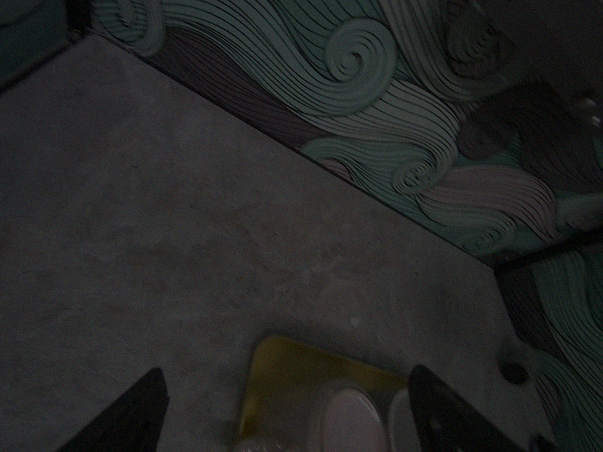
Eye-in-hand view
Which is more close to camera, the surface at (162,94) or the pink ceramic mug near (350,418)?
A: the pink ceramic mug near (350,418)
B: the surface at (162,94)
A
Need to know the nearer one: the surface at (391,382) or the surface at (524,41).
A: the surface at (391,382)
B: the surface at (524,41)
B
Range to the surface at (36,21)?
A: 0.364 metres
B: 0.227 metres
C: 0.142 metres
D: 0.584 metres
A
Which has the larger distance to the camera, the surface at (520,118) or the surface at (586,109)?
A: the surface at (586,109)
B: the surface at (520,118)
B
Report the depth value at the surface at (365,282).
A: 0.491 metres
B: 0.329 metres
A
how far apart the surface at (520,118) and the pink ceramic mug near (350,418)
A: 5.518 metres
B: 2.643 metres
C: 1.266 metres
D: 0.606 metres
D
